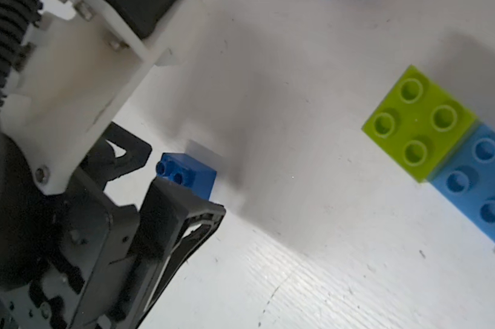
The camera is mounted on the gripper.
The lime green studded plastic brick near (x=420, y=123) is roughly 3.1 centimetres across.
Seen from the camera, the lime green studded plastic brick near (x=420, y=123) lies at a depth of 15.8 centimetres.
